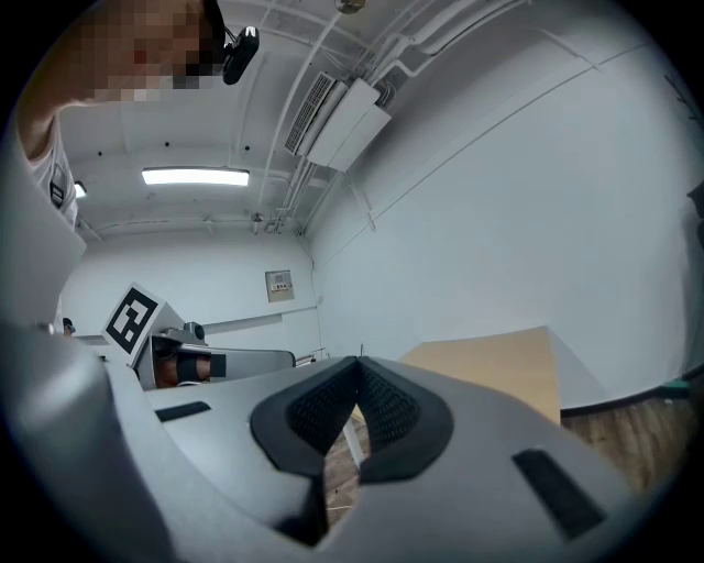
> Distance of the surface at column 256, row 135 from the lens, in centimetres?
About 142.3 centimetres from the camera.
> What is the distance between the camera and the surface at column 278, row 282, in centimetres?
About 271.2 centimetres.
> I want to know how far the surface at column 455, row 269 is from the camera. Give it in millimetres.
Roughly 1134 millimetres from the viewpoint.
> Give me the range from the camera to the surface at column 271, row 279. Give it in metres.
It's 2.646 metres away.
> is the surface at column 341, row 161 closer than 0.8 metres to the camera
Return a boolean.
false
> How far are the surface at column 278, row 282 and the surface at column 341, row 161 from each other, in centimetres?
Straight line: 211.4 centimetres.
